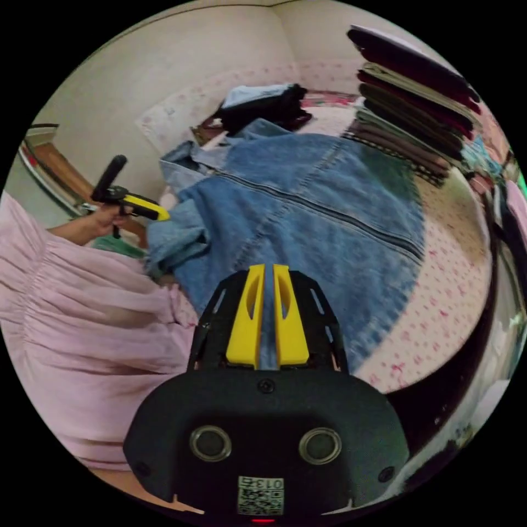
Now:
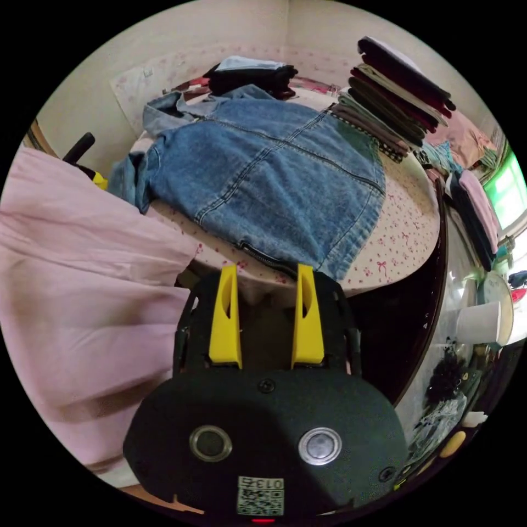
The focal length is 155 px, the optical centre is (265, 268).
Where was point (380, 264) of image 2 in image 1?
[395, 368]
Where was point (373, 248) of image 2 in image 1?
[392, 348]
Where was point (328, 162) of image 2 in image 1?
[347, 220]
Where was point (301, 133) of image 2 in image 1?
[315, 178]
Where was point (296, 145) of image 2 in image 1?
[308, 200]
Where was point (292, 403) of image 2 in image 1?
on the gripper
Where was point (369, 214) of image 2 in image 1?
[394, 303]
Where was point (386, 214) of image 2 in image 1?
[421, 289]
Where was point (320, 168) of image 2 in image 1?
[336, 236]
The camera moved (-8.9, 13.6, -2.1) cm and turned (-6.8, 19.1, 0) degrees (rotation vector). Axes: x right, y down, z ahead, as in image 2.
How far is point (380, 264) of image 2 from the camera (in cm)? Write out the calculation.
In image 1: (395, 368)
Lens distortion: too large to triangulate
Depth ≈ 25.3 cm
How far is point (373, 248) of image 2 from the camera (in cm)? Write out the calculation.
In image 1: (392, 348)
Lens distortion: too large to triangulate
Depth ≈ 26.1 cm
